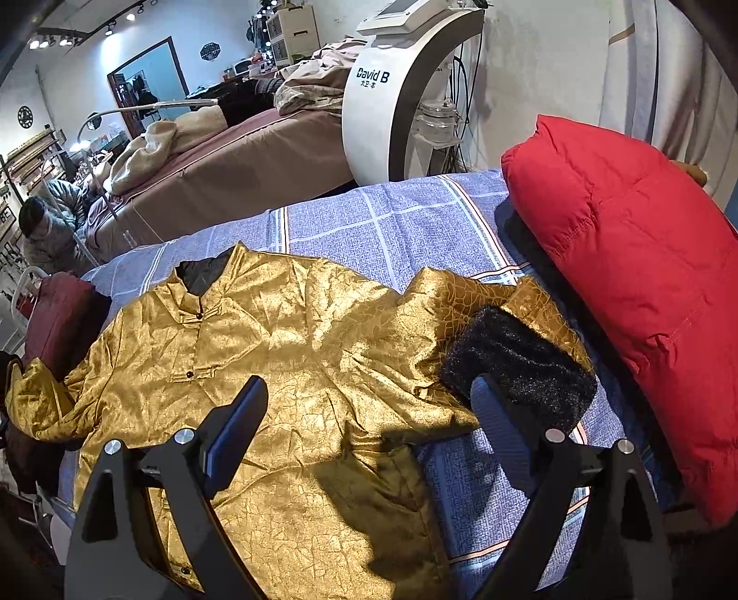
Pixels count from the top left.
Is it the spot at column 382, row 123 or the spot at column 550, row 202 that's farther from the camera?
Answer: spot at column 382, row 123
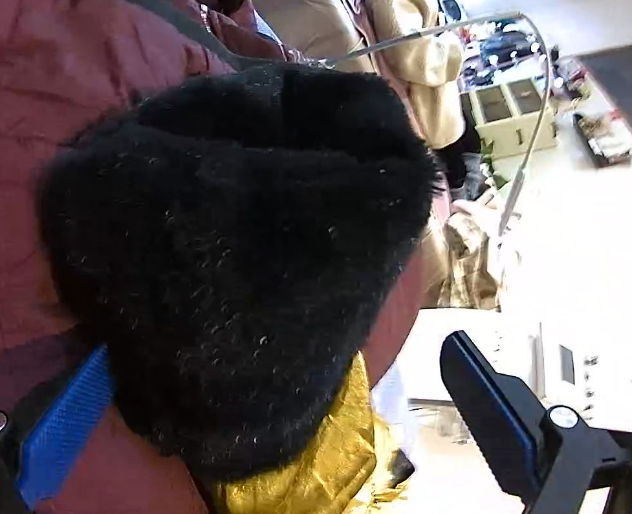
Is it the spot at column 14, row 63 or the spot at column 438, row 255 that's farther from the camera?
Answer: spot at column 438, row 255
